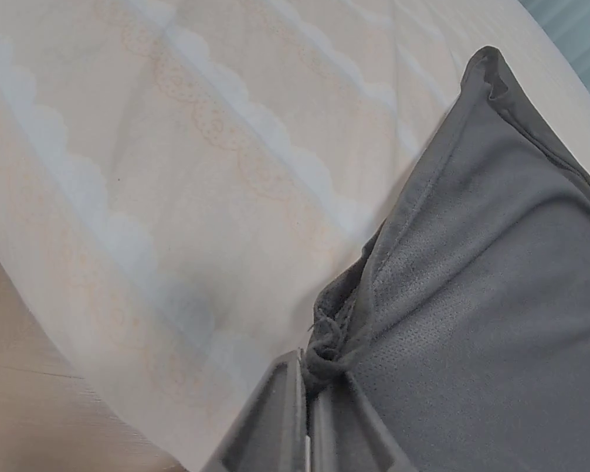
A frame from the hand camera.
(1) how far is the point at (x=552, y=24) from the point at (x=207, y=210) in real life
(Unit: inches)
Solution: 66.3 inches.
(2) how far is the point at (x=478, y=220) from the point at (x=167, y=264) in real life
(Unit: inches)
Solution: 6.7 inches.
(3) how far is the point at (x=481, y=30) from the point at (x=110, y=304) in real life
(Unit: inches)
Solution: 20.0 inches.
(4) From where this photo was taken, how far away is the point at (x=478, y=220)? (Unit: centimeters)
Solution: 16.8 centimeters.
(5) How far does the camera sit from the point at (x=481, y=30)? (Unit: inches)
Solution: 12.9 inches.
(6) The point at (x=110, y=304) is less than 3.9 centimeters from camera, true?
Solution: No.
